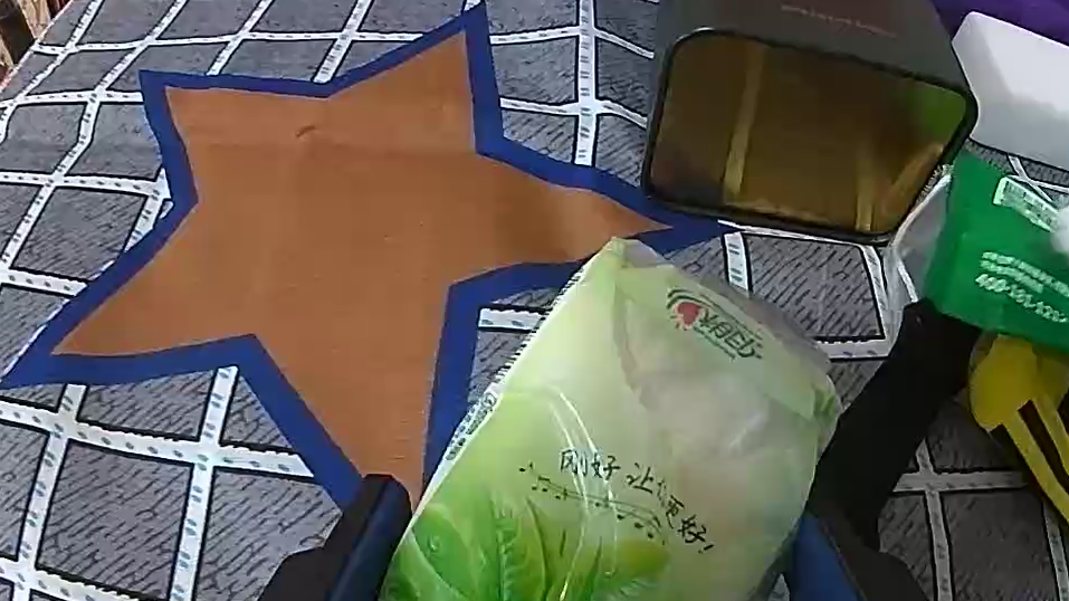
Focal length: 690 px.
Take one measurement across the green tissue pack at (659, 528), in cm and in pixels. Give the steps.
Real size ≈ 5.6 cm
Edge pixels: (465, 416), (767, 590)
Size in pixels = √((767 − 465)² + (590 − 416)²) = 349 px
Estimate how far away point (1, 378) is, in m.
0.133
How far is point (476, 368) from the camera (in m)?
0.156
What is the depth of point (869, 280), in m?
0.184
